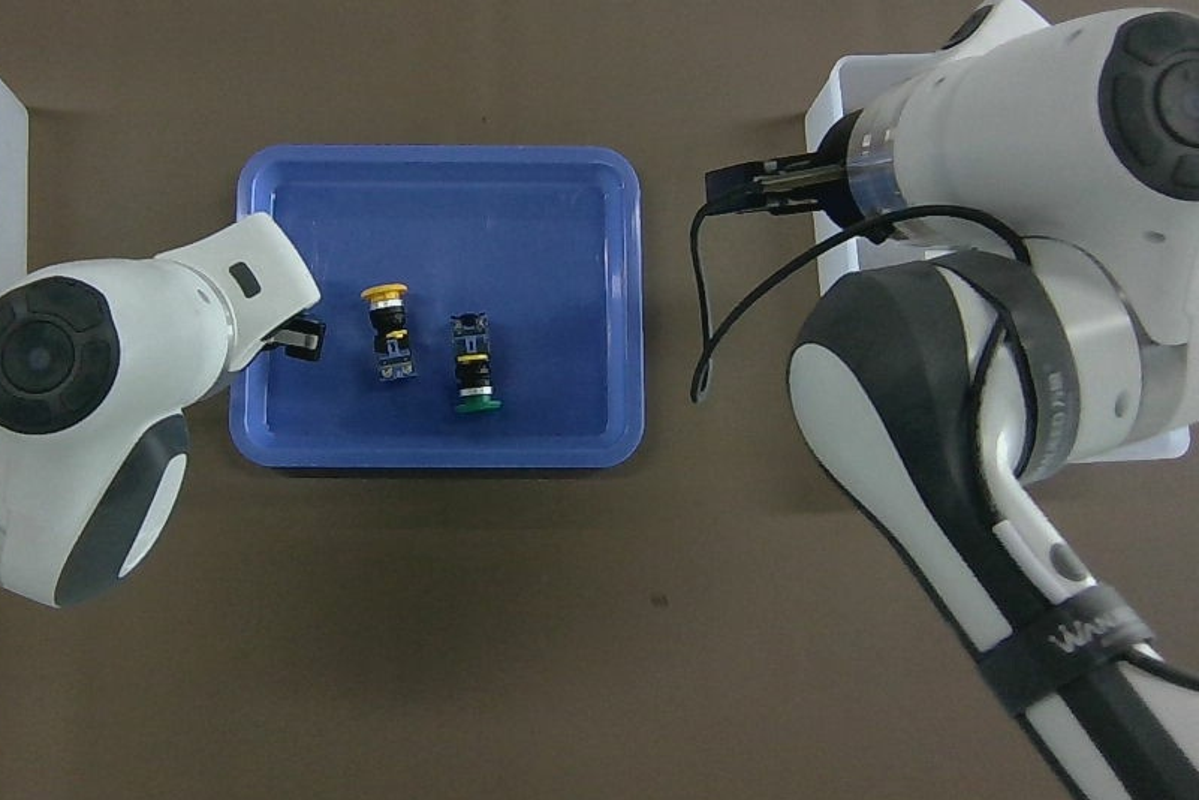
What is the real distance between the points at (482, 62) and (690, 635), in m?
0.522
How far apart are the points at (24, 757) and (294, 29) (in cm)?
64.6
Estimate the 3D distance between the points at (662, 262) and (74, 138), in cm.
52.4
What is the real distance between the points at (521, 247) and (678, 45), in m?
0.234
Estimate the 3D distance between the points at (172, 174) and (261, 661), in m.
0.419
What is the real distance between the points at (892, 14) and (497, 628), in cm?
64.4
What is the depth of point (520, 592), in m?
0.850
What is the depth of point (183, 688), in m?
0.834
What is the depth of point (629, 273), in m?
0.861
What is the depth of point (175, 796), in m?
0.823
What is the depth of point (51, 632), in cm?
83.4
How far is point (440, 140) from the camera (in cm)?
89.8
